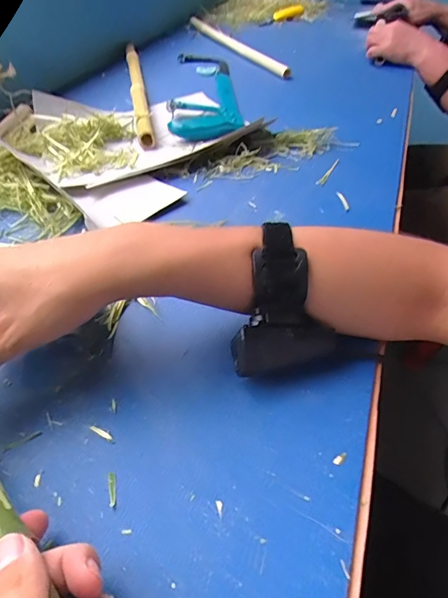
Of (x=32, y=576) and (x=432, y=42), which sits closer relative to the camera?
(x=32, y=576)

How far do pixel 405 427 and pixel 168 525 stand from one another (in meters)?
1.043

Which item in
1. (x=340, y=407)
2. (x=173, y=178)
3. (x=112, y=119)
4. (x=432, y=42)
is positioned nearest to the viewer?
(x=340, y=407)

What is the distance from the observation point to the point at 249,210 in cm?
46.8

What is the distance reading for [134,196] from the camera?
1.568ft

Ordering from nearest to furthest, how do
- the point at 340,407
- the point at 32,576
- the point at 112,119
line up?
the point at 32,576, the point at 340,407, the point at 112,119

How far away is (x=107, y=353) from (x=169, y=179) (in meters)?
0.263

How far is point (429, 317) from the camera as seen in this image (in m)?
0.297

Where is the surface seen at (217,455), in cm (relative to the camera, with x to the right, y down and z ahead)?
(-0.4, 9.9, 26.5)

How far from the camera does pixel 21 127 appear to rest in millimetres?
588

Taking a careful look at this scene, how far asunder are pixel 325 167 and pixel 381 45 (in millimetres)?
416

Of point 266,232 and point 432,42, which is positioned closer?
point 266,232

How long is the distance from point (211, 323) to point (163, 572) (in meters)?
0.173

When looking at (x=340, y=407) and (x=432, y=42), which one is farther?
(x=432, y=42)

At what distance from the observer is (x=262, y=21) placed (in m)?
1.032

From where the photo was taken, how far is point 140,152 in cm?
56.0

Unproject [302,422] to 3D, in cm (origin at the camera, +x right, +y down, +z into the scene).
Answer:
(5.2, 8.2, 27.9)

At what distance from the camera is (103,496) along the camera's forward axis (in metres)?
0.247

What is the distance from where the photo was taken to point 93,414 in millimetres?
286

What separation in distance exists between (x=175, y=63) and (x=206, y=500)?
0.883 m

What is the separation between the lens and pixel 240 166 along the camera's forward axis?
1.741 feet

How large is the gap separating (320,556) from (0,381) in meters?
0.242

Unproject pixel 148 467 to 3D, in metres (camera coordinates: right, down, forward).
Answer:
(-0.047, 0.104, 0.259)
